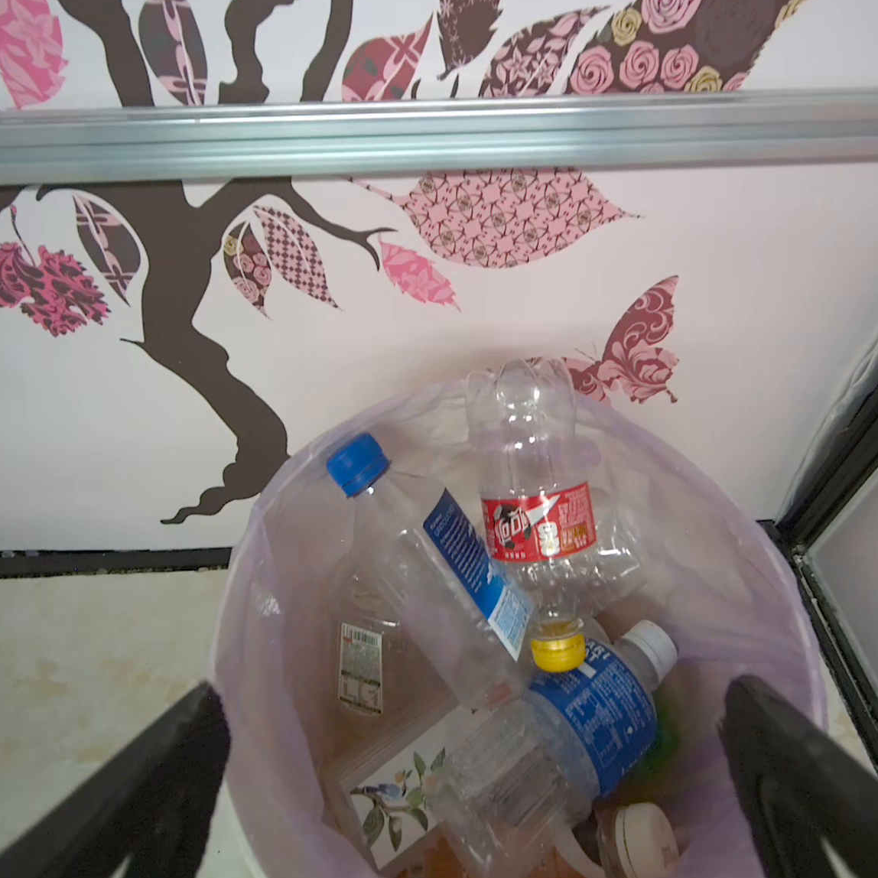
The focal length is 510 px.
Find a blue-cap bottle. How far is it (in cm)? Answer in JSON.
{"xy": [356, 463], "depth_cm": 28.5}
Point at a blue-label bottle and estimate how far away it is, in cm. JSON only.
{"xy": [603, 701], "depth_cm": 27.6}
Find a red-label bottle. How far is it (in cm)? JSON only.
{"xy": [543, 521], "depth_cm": 26.7}
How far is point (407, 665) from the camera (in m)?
0.324
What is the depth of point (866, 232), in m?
0.397
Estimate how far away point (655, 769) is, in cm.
30.4
